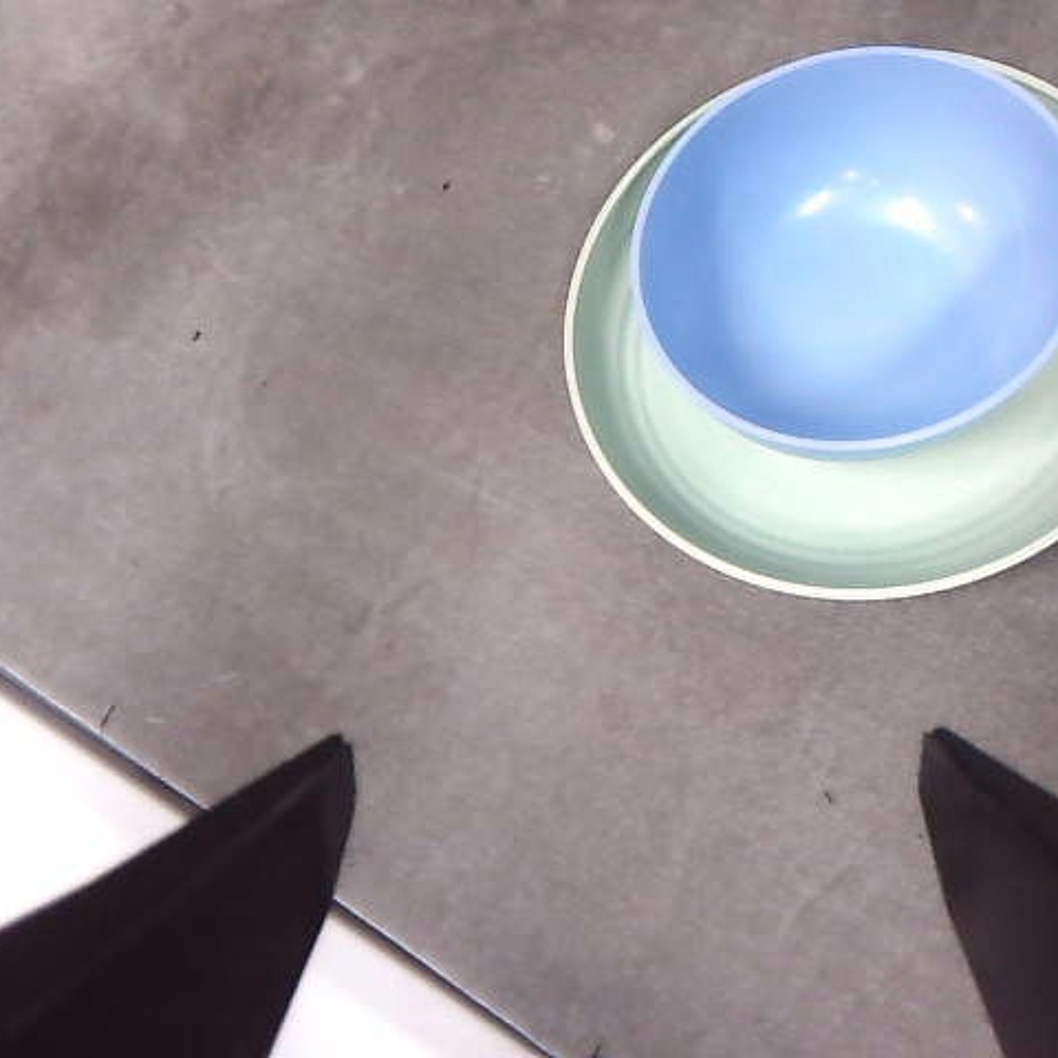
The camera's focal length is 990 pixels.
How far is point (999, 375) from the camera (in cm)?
32.1
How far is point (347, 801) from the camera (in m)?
0.122
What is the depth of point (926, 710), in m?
0.311
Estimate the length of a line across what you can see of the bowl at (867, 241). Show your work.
Physical size: about 13.4 cm
Edge pixels: (707, 405), (1024, 88)
Size in the image = sqrt((1024 - 707)^2 + (405 - 88)^2) = 448 px
